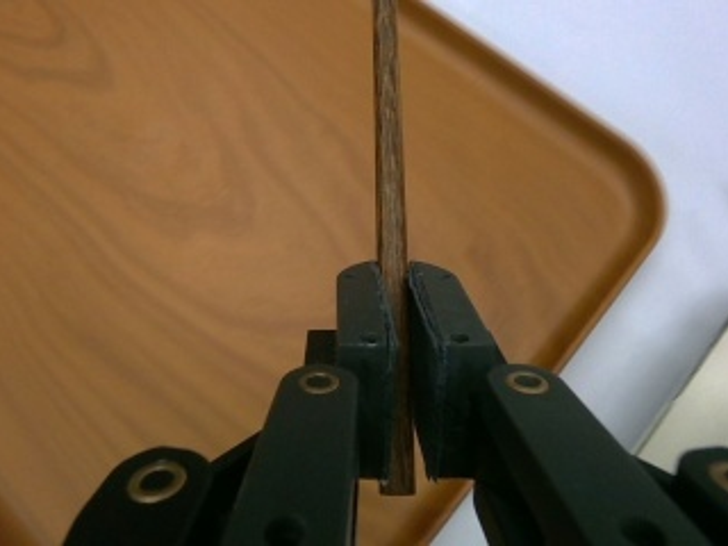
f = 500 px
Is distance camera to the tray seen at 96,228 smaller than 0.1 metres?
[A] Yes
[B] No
[B] No
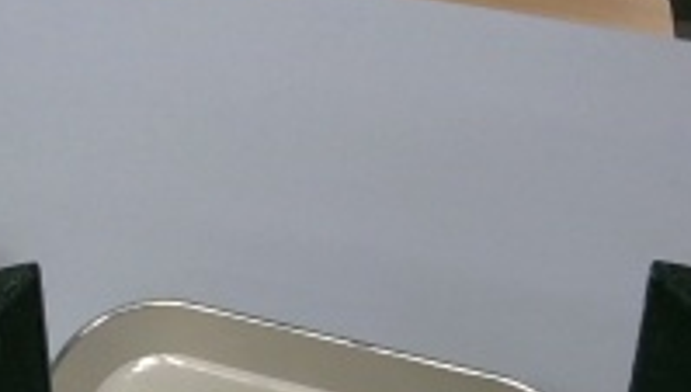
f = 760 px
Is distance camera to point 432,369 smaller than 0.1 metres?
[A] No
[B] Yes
[A] No
